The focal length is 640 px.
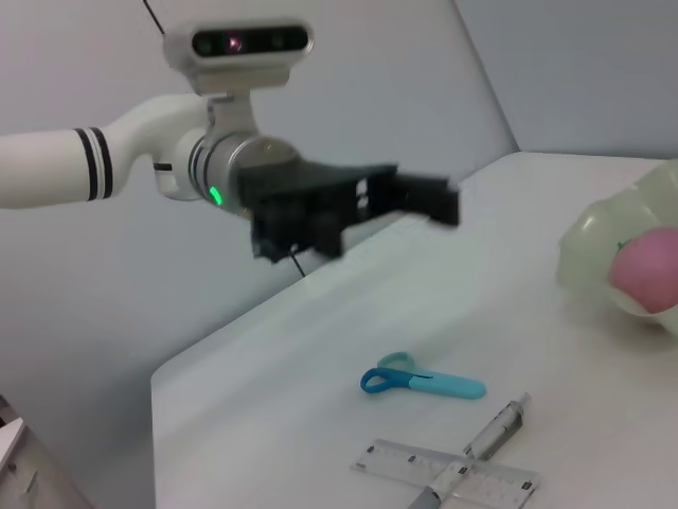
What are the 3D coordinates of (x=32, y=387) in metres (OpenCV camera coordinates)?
(-0.391, 0.164, 0.808)

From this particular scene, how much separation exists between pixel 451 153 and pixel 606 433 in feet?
1.999

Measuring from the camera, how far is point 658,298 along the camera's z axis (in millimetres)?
413

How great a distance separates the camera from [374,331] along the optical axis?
0.640 meters

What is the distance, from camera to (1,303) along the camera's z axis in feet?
2.558

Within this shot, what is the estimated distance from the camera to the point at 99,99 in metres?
0.782

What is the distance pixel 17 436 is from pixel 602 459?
165.4 centimetres

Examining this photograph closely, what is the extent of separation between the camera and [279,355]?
27.46 inches

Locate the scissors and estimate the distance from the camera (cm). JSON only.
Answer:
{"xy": [424, 383], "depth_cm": 50.2}

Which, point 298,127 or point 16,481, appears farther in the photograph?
point 16,481

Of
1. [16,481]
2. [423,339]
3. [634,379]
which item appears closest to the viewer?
[634,379]

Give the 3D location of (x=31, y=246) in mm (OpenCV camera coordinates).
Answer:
(-380, -12, 782)

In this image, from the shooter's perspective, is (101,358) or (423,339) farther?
(101,358)

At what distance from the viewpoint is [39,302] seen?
794 millimetres

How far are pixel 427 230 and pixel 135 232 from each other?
0.373m

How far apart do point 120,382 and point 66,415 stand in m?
0.075

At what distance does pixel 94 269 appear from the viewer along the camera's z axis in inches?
31.94

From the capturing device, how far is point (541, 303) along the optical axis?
53.8 centimetres
